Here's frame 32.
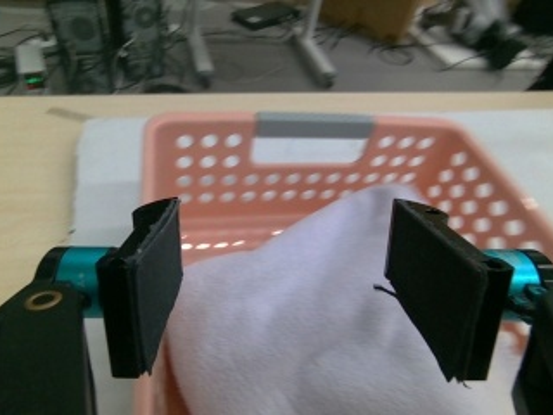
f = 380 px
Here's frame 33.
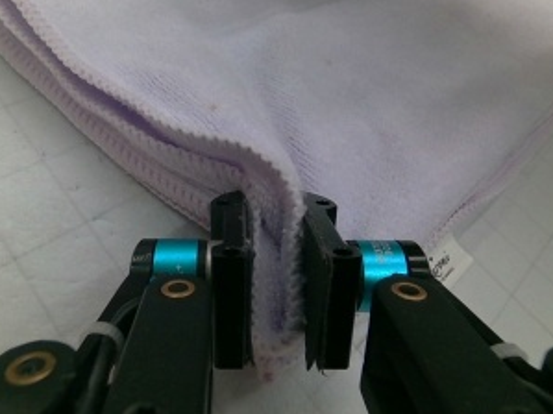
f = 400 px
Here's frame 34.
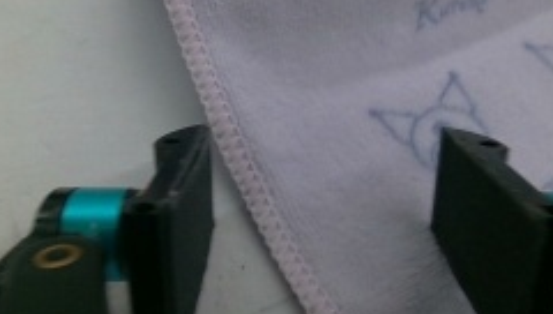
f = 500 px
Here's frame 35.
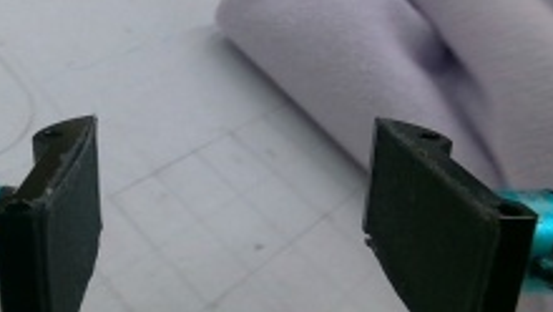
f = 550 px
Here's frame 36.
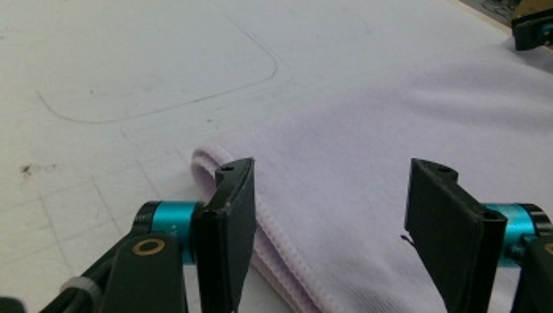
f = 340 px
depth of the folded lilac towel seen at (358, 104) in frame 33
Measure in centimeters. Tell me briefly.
Close to 16.3cm.
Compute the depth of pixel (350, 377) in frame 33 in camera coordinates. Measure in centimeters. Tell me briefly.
Somewhere near 9.8cm.
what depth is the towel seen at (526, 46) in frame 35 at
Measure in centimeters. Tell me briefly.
The camera is 20.4cm from the towel seen at (526, 46) in frame 35.
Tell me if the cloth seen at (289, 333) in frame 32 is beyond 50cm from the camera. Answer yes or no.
no
